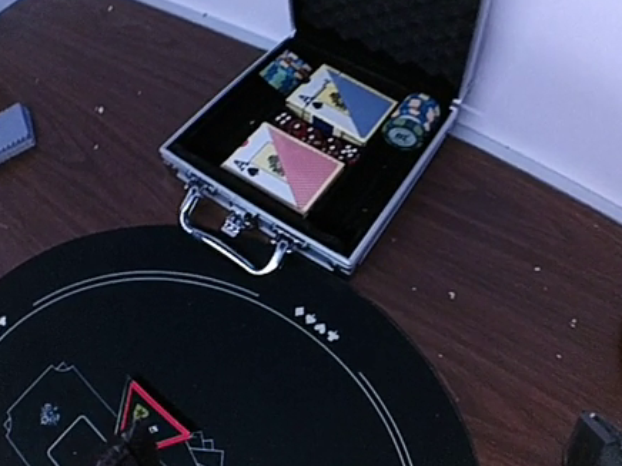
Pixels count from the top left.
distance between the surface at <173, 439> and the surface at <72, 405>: 88 millimetres
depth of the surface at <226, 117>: 454 millimetres
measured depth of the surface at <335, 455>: 322 millimetres
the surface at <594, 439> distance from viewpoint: 81 millimetres
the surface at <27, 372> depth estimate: 346 millimetres
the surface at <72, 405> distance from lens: 335 millimetres
